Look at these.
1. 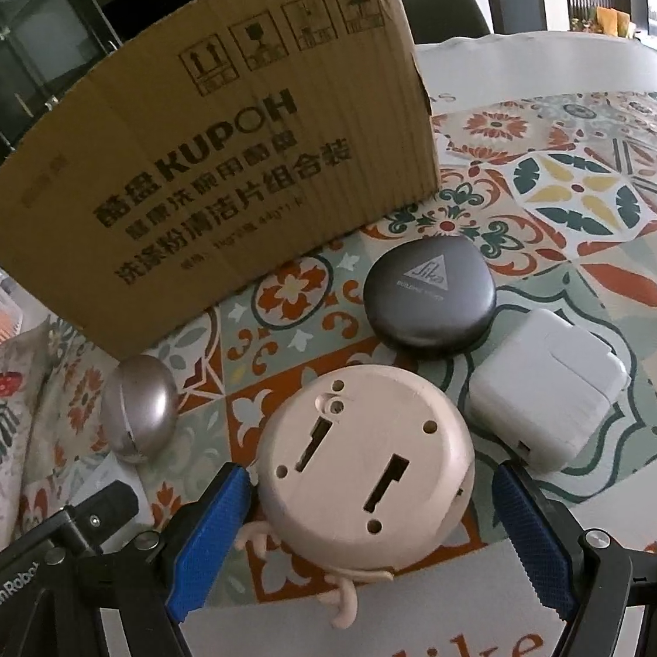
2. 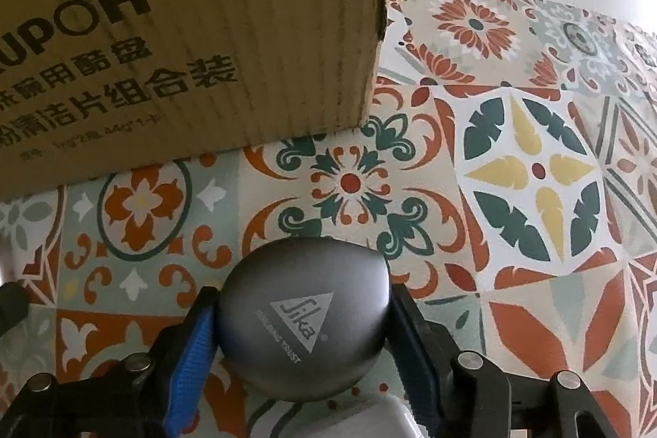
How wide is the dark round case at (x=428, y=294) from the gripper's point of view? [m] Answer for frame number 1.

0.053 meters, roughly.

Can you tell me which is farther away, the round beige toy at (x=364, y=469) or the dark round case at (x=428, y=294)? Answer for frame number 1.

That would be the dark round case.

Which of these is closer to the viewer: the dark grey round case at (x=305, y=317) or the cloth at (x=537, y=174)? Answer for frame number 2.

Pretty sure it's the dark grey round case.

